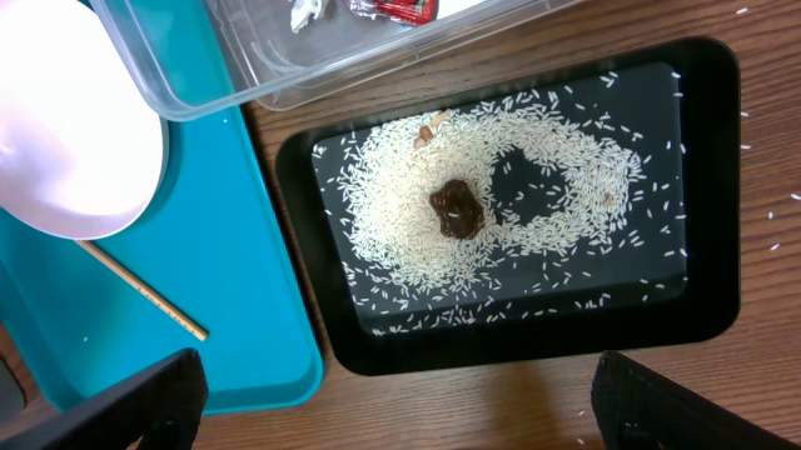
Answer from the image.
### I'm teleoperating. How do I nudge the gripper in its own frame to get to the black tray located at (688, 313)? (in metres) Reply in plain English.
Shift 0.206 m right, 0.105 m down and 0.163 m forward.

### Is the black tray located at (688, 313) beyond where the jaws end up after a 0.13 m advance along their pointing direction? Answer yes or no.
yes

